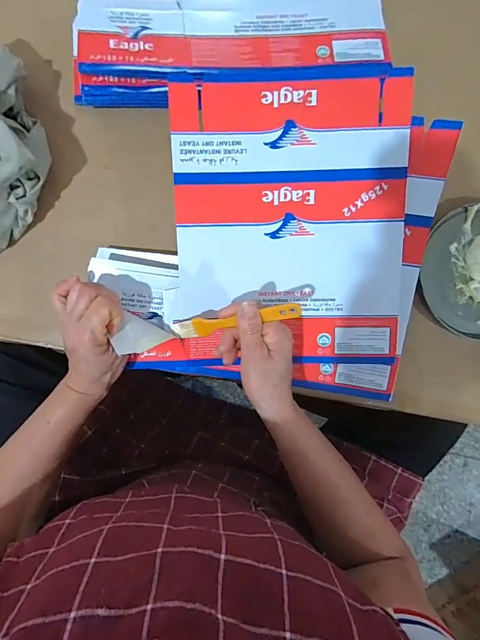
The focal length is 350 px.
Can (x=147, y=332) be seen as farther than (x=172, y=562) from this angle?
Yes

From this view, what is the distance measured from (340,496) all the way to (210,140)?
0.378m

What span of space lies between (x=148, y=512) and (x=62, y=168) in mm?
376

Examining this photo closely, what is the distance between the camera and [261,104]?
1.123ft

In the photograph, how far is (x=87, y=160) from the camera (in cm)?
41.1

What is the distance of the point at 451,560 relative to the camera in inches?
46.10

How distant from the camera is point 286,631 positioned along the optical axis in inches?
7.35

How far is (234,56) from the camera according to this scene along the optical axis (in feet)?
1.299

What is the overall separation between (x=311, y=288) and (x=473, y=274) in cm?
22.1

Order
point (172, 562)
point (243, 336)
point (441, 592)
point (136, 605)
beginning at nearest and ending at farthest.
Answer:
point (136, 605), point (172, 562), point (243, 336), point (441, 592)

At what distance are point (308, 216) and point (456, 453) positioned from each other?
122.7 centimetres

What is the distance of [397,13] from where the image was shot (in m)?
0.630

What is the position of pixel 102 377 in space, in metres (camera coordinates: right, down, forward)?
(-0.136, 0.057, 0.344)

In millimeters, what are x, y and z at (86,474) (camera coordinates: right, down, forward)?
(-182, 183, 413)

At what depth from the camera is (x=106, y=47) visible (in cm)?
37.6

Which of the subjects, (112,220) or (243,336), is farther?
(112,220)

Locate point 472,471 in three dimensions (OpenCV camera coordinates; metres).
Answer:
(0.799, 0.522, 1.200)

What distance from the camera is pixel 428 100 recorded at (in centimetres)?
61.7

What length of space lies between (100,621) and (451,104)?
0.779m

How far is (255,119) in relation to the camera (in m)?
0.345

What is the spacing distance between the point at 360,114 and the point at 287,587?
1.289ft

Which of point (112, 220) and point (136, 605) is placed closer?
point (136, 605)

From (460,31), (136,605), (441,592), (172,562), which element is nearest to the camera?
(136,605)
